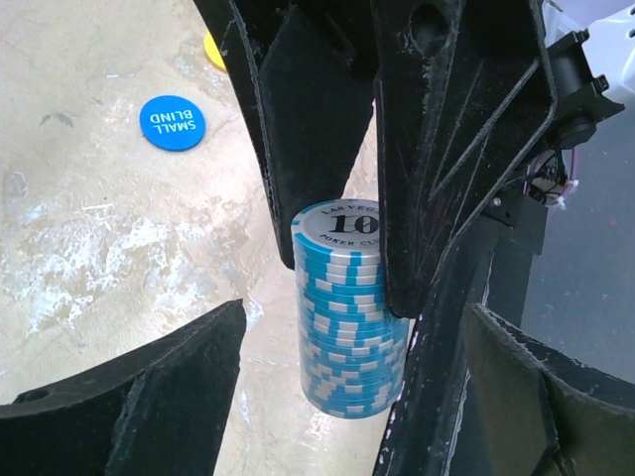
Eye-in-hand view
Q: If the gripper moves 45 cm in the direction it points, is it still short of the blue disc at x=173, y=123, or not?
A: No
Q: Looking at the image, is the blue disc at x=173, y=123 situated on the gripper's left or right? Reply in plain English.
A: With the gripper as reference, the blue disc at x=173, y=123 sits to the left.
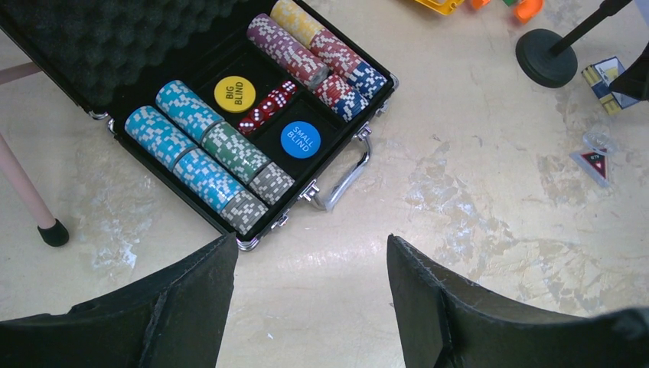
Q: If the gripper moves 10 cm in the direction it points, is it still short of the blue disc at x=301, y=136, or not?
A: Yes
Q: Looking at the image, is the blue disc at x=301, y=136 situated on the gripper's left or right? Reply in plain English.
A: With the gripper as reference, the blue disc at x=301, y=136 sits to the left.
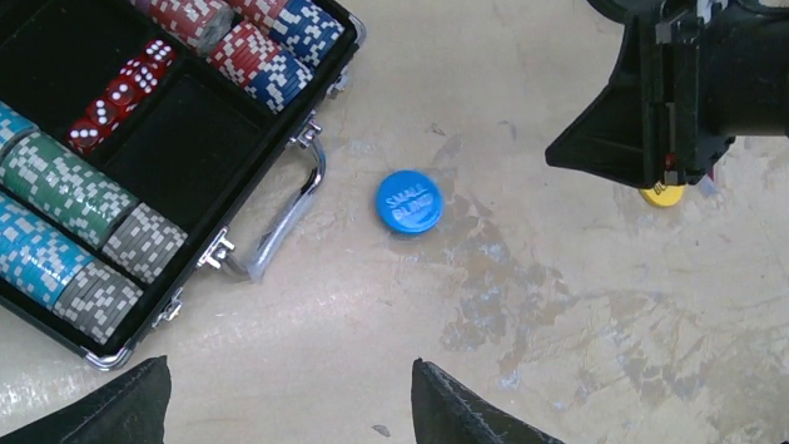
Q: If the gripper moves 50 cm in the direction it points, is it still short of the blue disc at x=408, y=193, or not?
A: No
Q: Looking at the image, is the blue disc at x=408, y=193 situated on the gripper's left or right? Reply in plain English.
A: With the gripper as reference, the blue disc at x=408, y=193 sits to the right.
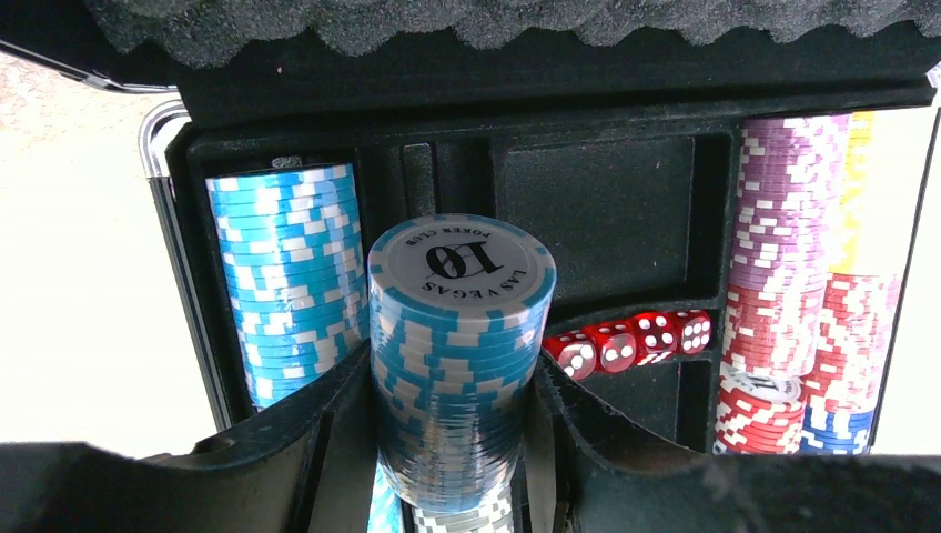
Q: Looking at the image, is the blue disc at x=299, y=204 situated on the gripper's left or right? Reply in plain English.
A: With the gripper as reference, the blue disc at x=299, y=204 sits to the left.
